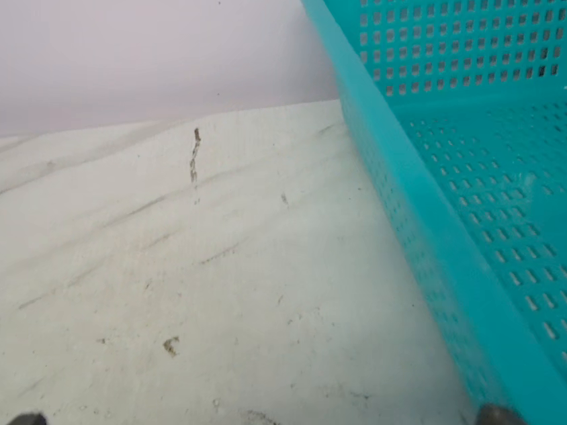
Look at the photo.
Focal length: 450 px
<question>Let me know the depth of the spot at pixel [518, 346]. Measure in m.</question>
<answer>It's roughly 0.107m from the lens.</answer>
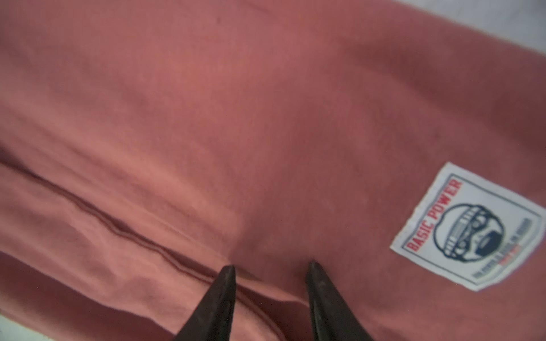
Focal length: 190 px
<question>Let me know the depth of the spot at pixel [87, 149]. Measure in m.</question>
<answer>It's roughly 0.094m from the lens.</answer>
